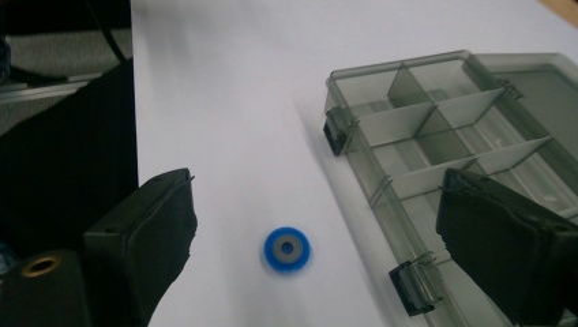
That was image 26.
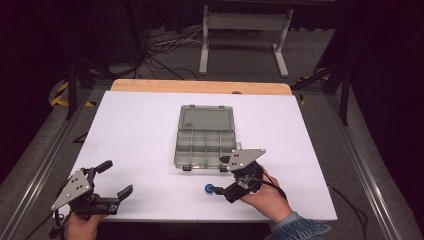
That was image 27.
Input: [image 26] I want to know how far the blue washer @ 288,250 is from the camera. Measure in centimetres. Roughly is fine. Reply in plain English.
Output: The camera's distance to the blue washer @ 288,250 comes out to 19 cm.
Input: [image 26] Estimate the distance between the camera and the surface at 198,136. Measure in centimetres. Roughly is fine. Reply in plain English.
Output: In camera coordinates, the surface at 198,136 has a depth of 24 cm.
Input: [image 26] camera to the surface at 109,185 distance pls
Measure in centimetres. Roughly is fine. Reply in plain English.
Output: The scene depth at the surface at 109,185 is 29 cm.
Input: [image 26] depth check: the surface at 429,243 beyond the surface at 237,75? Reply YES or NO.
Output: NO.
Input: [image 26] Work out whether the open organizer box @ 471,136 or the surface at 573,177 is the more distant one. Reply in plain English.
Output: Between the open organizer box @ 471,136 and the surface at 573,177, the more distant from the lens is the open organizer box @ 471,136.
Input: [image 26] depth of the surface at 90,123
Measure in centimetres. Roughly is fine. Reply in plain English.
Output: Relative to the camera, the surface at 90,123 sits at a depth of 33 cm.
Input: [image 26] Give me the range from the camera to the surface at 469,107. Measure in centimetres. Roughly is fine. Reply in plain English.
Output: The range from the camera to the surface at 469,107 is 23 cm.
